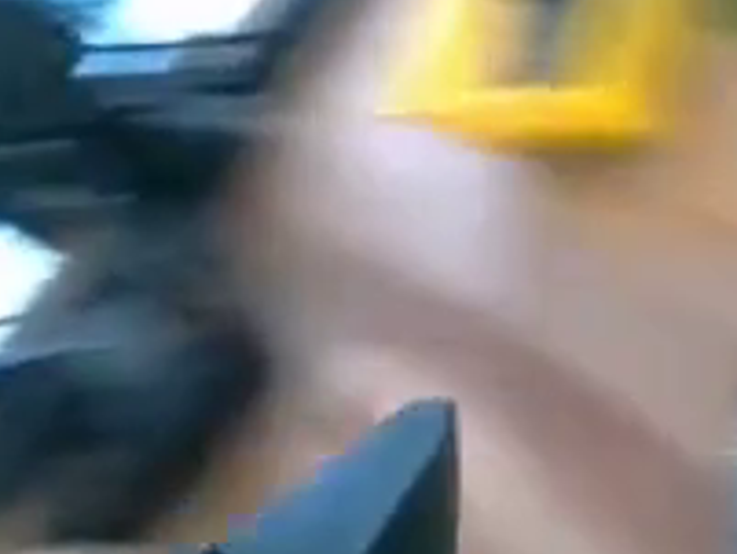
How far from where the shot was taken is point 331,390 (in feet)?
1.786

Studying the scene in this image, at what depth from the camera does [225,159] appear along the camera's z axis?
722 millimetres

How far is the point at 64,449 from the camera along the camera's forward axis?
0.645 meters

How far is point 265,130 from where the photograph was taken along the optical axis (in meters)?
0.722

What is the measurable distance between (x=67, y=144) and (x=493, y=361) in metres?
0.323

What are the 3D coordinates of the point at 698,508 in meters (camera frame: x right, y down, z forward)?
(0.104, 0.073, 0.362)

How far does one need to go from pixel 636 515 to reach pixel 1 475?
46.7cm

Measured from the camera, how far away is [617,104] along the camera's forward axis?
44.2 cm

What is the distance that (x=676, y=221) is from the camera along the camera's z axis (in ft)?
1.404

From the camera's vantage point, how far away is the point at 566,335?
445mm

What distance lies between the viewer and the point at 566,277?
0.460 meters

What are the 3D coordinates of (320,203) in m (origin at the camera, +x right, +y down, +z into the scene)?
(-0.021, -0.039, 0.634)

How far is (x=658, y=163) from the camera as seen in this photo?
1.482ft

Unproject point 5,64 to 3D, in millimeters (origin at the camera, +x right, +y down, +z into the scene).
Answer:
(-185, -112, 655)
